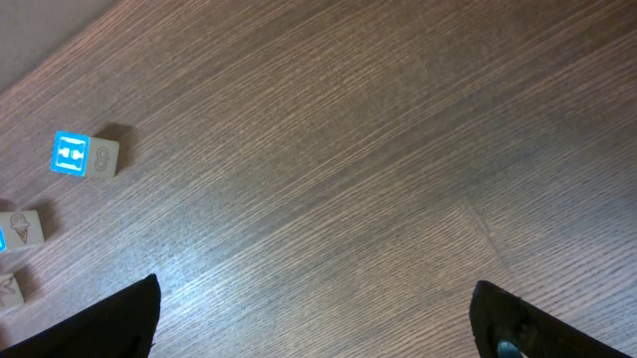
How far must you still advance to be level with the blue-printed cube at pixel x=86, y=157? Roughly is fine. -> 151 mm.
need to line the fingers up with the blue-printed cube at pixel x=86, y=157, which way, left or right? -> Left.
